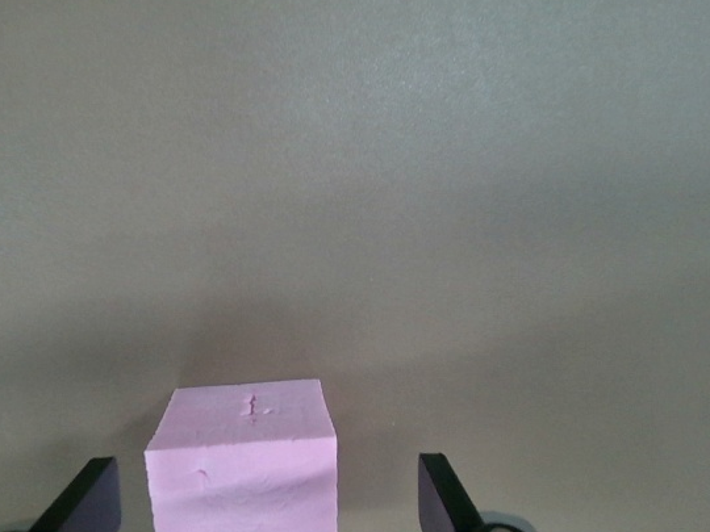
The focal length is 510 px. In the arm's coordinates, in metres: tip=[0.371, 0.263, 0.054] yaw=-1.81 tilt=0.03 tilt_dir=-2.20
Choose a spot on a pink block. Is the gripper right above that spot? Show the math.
Pink block: pixel (239, 455)
Going straight down, the gripper lands at: (269, 458)
Gap right in the picture ~ -0.009 m
Gap up in the picture ~ 0.001 m
Picture right, in the arm's axes = (cos(yaw), sin(yaw)) = (cos(-1.81), sin(-1.81)) = (-0.237, -0.972)
Picture up, in the arm's axes = (-sin(yaw), cos(yaw)) = (0.972, -0.237)
Move = gap right * picture right + gap up * picture up = -0.009 * (-0.237, -0.972) + 0.001 * (0.972, -0.237) = (0.003, 0.009) m
Target = tip + move = (0.371, 0.263) + (0.003, 0.009) = (0.374, 0.272) m
Distance to move = sqrt(0.003**2 + 0.009**2) = 0.009 m
Lined up (within 0.02 m)? 0.009 < 0.02, so yes
